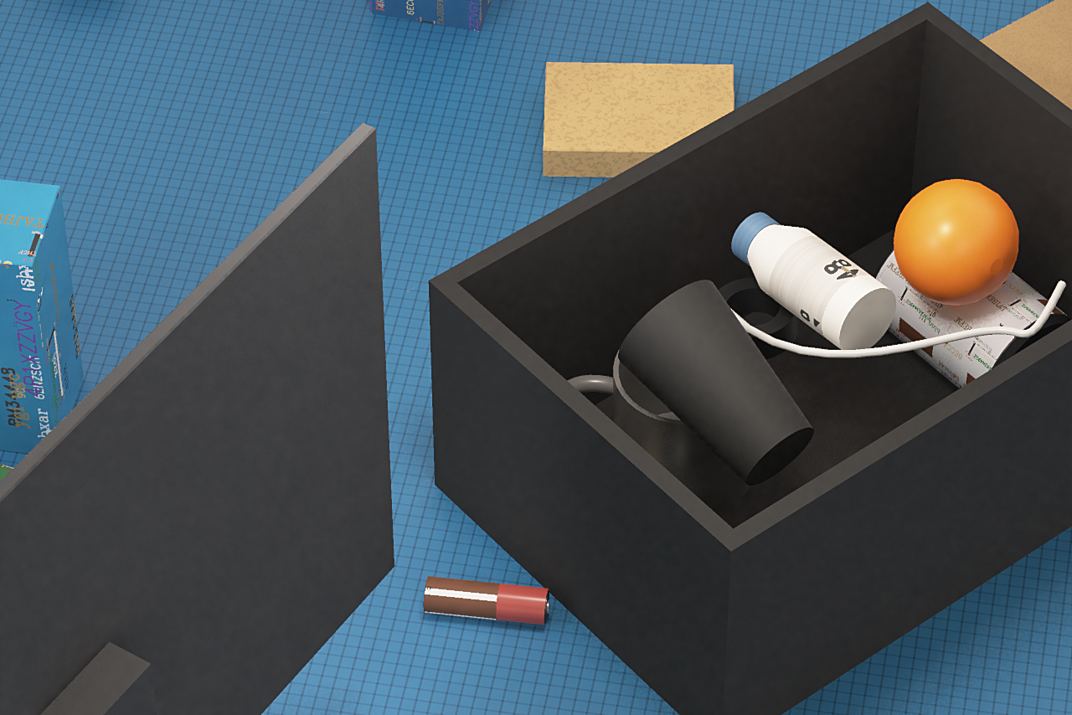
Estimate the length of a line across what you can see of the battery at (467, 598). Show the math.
Actual span ~ 7.2 cm
Edge pixels: (424, 594), (549, 607)
Span in the image = sqrt((549 - 424)**2 + (607 - 594)**2) = 126 px
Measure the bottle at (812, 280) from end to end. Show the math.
Actual span ~ 10.7 cm
Edge pixels: (739, 225), (883, 333)
Span in the image = sqrt((883 - 739)**2 + (333 - 225)**2) = 180 px
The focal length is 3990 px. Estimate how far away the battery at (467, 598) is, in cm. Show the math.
Distance from the camera = focal length * actual span / span in the image = 3990 * 7.2 / 126 = 228.0 cm
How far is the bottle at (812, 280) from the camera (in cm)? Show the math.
Distance from the camera = focal length * actual span / span in the image = 3990 * 10.7 / 180 = 237.2 cm
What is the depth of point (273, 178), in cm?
254.6
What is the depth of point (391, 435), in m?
2.389
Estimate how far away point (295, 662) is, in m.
2.110
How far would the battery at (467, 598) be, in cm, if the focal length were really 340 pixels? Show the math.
Distance from the camera = focal length * actual span / span in the image = 340 * 7.2 / 126 = 19.4 cm
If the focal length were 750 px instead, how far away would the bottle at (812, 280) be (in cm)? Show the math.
Distance from the camera = focal length * actual span / span in the image = 750 * 10.7 / 180 = 44.6 cm
